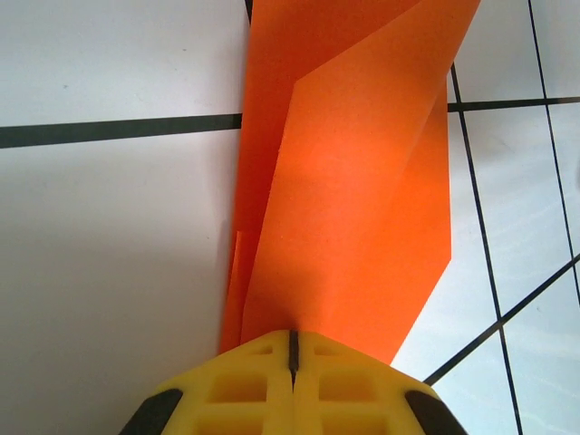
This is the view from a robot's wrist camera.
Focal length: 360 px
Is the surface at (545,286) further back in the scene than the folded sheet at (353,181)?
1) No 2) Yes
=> 2
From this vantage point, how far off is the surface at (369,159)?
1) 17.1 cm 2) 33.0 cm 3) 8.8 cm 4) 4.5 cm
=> 3
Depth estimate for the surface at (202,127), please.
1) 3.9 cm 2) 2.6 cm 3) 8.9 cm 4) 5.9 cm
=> 3
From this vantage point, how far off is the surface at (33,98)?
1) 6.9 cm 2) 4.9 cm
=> 1
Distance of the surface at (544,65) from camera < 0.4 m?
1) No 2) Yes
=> 2
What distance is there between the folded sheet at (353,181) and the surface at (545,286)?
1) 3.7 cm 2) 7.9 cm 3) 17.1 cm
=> 3
